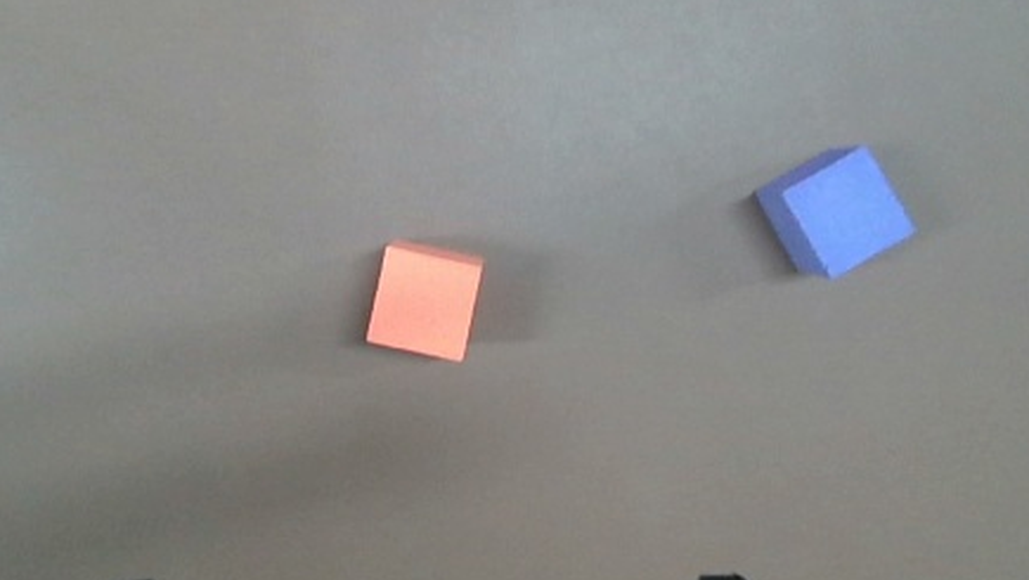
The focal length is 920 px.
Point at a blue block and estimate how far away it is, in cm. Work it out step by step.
Location: (836, 216)
Edge pixels: (781, 242), (889, 182)
Apparent size = √((889 − 781)² + (242 − 182)²) = 124 px
Physical size ≈ 7.3 cm
Distance = focal length × physical size ÷ apparent size = 920 × 7.3 ÷ 124 = 54.2 cm
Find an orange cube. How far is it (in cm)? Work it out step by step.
Location: (426, 290)
Edge pixels: (414, 350), (435, 248)
Apparent size = √((435 − 414)² + (350 − 248)²) = 104 px
Physical size ≈ 6.3 cm
Distance = focal length × physical size ÷ apparent size = 920 × 6.3 ÷ 104 = 55.7 cm
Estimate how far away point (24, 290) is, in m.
0.607
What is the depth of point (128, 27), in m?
0.590
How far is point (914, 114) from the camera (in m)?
0.599
